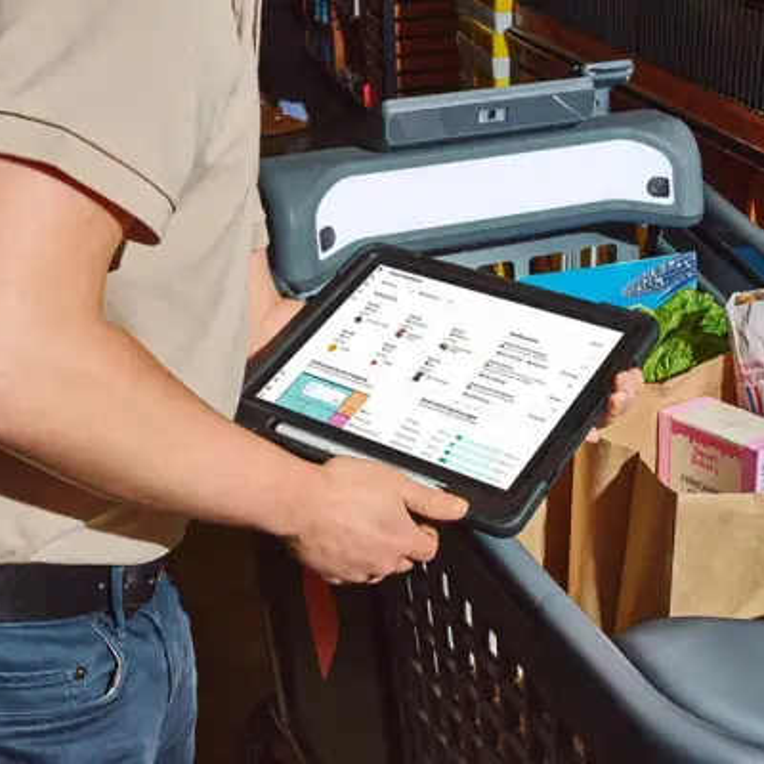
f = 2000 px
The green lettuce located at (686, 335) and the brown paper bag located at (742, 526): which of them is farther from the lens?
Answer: the green lettuce
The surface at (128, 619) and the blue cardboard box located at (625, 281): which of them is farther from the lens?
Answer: the blue cardboard box located at (625, 281)
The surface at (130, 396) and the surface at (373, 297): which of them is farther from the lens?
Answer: the surface at (373, 297)
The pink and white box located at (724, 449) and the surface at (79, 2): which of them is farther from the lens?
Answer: the pink and white box located at (724, 449)
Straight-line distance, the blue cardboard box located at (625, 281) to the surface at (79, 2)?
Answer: 0.83 meters
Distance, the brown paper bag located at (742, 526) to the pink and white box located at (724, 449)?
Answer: 0.16 meters
